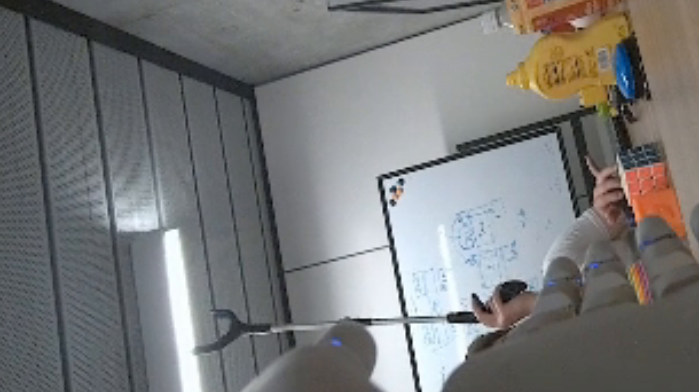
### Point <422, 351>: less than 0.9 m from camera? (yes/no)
No

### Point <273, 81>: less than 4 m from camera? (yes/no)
Yes

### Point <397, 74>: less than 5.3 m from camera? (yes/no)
Yes

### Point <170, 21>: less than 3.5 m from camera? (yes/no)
Yes

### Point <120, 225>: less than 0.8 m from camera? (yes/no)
No

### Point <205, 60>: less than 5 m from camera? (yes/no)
Yes

